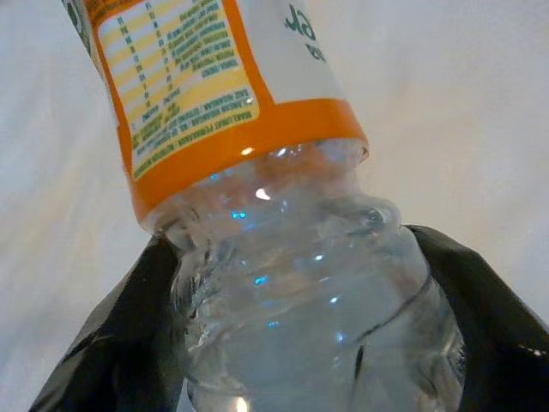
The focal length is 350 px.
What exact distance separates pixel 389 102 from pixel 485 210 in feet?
0.214

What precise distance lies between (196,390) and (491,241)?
0.119 meters

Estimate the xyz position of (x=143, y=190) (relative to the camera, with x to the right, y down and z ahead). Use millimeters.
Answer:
(-26, -3, 71)

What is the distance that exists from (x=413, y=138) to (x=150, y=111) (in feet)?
0.402

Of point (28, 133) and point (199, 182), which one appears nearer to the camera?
point (199, 182)

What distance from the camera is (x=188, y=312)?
0.074 metres

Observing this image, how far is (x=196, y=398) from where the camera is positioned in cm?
7.4

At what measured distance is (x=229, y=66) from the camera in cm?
6.7

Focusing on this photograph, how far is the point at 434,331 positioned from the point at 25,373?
0.450 feet

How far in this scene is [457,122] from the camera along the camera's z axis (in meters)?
0.159

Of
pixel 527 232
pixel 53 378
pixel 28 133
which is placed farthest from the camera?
pixel 28 133

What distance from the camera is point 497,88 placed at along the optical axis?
0.550 feet

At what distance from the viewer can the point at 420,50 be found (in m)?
0.181

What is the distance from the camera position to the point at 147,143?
70 mm

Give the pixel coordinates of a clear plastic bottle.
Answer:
(292, 257)

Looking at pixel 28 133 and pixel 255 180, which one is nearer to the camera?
pixel 255 180

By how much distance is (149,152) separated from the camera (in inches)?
2.74

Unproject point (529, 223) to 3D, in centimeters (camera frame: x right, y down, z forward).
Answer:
(10.1, 0.8, 13.6)
